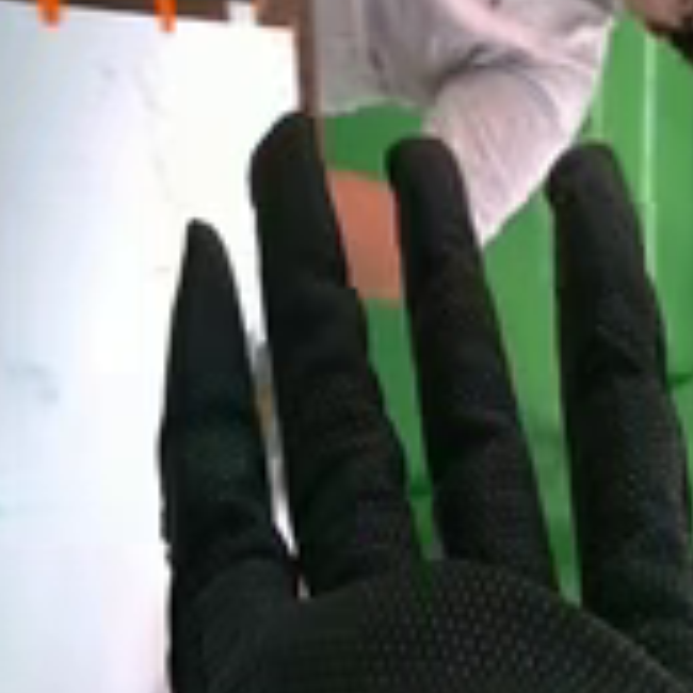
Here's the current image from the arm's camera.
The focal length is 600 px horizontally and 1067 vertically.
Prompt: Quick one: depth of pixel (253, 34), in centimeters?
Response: 40.0

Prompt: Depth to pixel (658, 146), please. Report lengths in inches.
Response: 51.8

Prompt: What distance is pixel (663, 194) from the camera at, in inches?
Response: 52.2

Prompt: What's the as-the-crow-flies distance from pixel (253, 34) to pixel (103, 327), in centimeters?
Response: 18.2

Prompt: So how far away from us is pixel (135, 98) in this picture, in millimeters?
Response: 278

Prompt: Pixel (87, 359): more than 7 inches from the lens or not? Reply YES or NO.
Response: YES.

